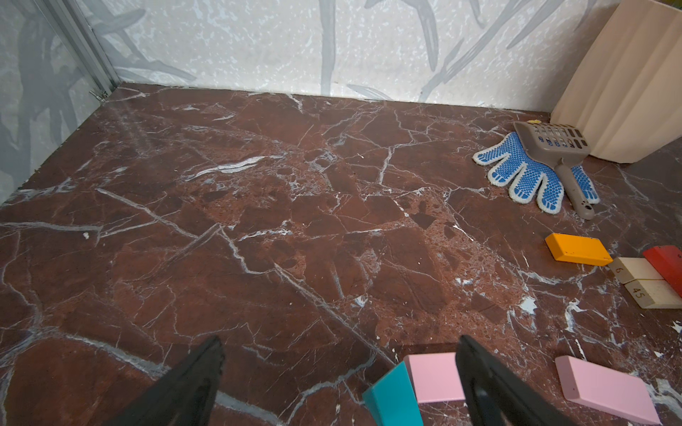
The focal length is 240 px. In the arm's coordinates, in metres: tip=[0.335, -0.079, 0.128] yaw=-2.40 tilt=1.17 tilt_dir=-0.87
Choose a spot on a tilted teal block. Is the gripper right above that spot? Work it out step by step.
Tilted teal block: pixel (393, 398)
Where the gripper would land: (323, 389)
Error right in the picture ≈ 0.046 m
Error up in the picture ≈ -0.009 m
Picture right, in the arm's axes = (cos(yaw), sin(yaw)) = (cos(-2.40), sin(-2.40)) = (-0.737, -0.675)
Picture up, in the arm's axes = (-sin(yaw), cos(yaw)) = (0.675, -0.737)
Move = error right * picture right + error up * picture up = 0.046 * (-0.737, -0.675) + (-0.009) * (0.675, -0.737) = (-0.040, -0.024) m
Goal = tip + move = (0.335, -0.079) + (-0.040, -0.024) = (0.295, -0.103) m
Length of the move = sqrt((-0.040)^2 + (-0.024)^2) = 0.047 m
Lined up (within 0.02 m)? 0.047 >= 0.02, so no
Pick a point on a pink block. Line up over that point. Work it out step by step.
Pink block: pixel (435, 376)
Where the gripper would land: (323, 389)
Error right in the picture ≈ 0.086 m
Error up in the picture ≈ 0.005 m
Picture right, in the arm's axes = (cos(yaw), sin(yaw)) = (cos(-2.40), sin(-2.40)) = (-0.737, -0.675)
Picture up, in the arm's axes = (-sin(yaw), cos(yaw)) = (0.675, -0.737)
Move = error right * picture right + error up * picture up = 0.086 * (-0.737, -0.675) + 0.005 * (0.675, -0.737) = (-0.060, -0.062) m
Goal = tip + move = (0.335, -0.079) + (-0.060, -0.062) = (0.275, -0.141) m
Length of the move = sqrt((-0.060)^2 + (-0.062)^2) = 0.086 m
Lined up before moving (within 0.02 m)? 0.086 >= 0.02, so no
